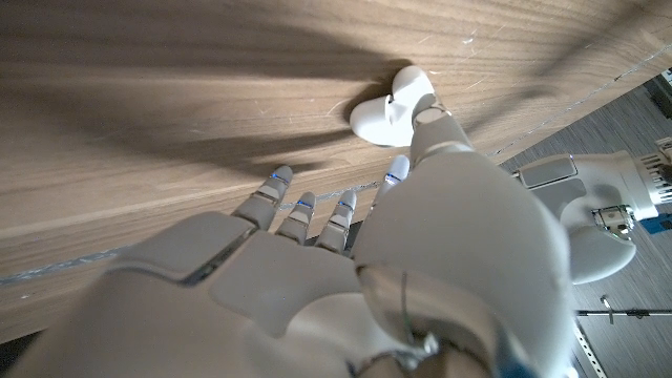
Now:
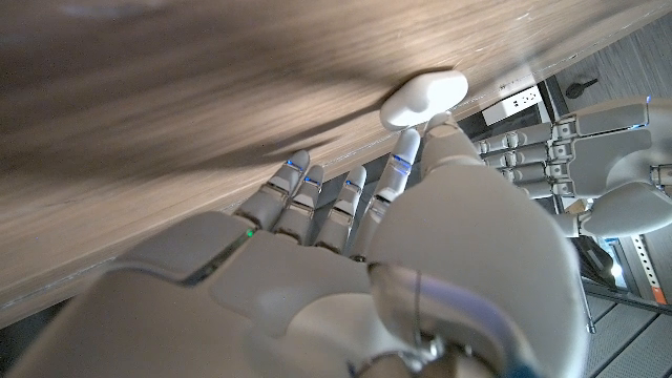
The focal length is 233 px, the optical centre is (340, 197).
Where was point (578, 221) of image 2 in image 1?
hidden
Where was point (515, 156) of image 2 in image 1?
hidden
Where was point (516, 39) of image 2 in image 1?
[464, 81]
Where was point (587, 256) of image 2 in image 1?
hidden
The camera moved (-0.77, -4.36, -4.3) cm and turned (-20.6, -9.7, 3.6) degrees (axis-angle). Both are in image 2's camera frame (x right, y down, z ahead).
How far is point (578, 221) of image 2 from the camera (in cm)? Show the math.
Same point in image 1: hidden, so can't triangulate
Depth ≈ 23.5 cm
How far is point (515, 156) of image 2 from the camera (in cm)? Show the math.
Same point in image 1: hidden, so can't triangulate
Depth ≈ 28.2 cm
